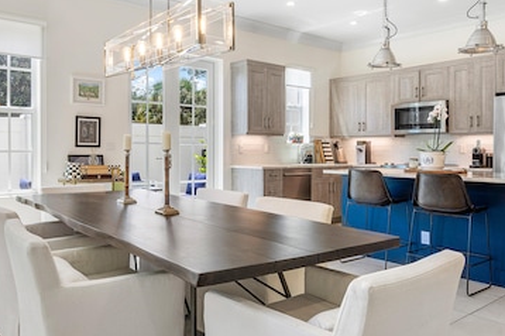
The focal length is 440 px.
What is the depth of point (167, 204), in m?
2.54
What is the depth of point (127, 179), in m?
2.99
